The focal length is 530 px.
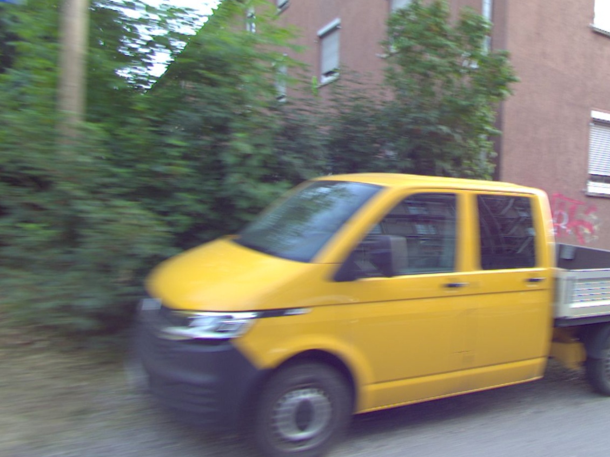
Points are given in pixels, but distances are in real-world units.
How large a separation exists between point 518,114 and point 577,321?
422cm

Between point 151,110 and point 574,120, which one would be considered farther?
point 574,120

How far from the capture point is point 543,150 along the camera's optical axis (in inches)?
329

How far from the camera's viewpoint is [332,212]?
3.63m

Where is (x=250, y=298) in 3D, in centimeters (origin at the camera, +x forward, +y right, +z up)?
(330, -32, -41)

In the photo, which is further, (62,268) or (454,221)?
(62,268)

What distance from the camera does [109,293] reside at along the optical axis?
4.97 meters

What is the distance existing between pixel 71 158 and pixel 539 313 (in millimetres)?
4697

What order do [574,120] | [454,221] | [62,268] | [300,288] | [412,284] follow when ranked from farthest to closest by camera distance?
[574,120] > [62,268] > [454,221] > [412,284] > [300,288]

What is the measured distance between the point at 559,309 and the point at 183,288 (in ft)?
10.1

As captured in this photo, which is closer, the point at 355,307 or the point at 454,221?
the point at 355,307

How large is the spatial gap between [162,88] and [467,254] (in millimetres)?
4503

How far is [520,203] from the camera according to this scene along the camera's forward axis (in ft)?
14.1

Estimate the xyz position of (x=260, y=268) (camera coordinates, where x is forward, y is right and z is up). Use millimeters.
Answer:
(3455, -273, -244)

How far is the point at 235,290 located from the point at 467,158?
504 cm

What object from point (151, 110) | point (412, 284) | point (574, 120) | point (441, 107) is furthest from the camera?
point (574, 120)

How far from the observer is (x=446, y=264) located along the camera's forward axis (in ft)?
12.8

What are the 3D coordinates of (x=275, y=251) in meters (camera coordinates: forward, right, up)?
(3.44, -0.18, -0.14)

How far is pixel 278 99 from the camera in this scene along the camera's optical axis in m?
7.36

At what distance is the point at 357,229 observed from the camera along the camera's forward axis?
364 centimetres

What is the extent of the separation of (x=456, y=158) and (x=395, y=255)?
4.27m

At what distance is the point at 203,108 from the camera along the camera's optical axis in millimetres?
6148

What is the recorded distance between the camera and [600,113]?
9.00 metres
